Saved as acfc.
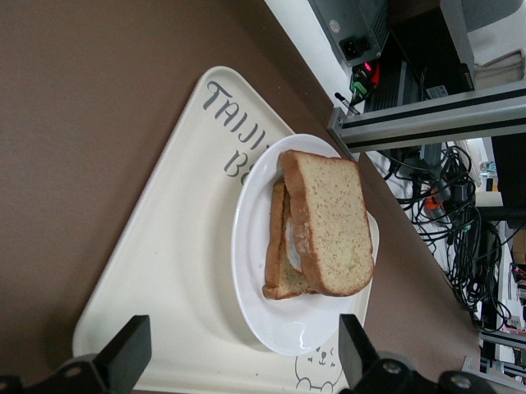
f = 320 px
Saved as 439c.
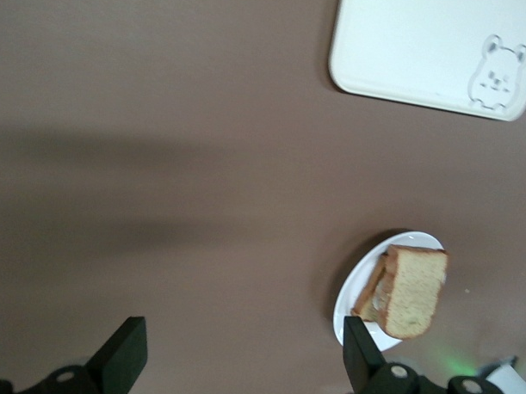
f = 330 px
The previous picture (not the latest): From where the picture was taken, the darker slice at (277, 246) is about 322 mm away.
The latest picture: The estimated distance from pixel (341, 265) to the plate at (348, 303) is 75 mm.
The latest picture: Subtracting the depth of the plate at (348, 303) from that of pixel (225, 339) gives -71 mm.
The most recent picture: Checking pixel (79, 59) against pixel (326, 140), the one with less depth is pixel (79, 59).
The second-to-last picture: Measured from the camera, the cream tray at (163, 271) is 244 mm away.
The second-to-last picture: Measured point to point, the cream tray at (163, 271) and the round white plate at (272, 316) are 142 mm apart.
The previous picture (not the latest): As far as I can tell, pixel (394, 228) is 587 mm from the camera.
